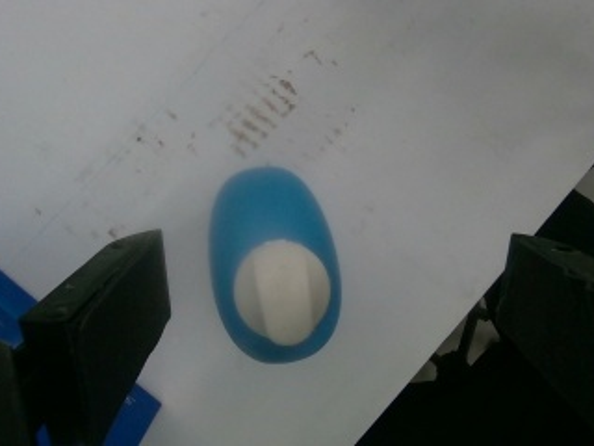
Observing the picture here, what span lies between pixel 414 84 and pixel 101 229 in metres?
0.280

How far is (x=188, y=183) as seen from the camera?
317 mm

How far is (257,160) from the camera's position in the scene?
32.4 centimetres

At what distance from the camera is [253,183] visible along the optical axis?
0.172 meters

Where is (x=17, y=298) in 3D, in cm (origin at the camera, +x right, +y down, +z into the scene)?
(-19.9, 5.4, 28.2)

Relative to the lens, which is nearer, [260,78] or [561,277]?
[561,277]

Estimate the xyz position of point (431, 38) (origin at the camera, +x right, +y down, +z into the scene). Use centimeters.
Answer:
(11.4, -15.7, 34.2)

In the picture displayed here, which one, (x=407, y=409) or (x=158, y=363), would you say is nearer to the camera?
(x=158, y=363)

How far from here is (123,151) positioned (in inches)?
12.27

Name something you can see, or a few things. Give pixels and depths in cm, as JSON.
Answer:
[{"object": "bottle", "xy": [273, 266], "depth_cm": 13.2}]

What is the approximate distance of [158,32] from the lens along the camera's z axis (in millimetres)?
317

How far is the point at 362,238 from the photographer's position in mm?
333

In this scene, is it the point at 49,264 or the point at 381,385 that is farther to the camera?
the point at 381,385

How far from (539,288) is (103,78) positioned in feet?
1.081

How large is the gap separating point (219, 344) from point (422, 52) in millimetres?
293

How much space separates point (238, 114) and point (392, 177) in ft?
0.447

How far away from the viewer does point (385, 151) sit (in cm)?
33.6

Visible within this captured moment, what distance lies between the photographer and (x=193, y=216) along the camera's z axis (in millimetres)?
317
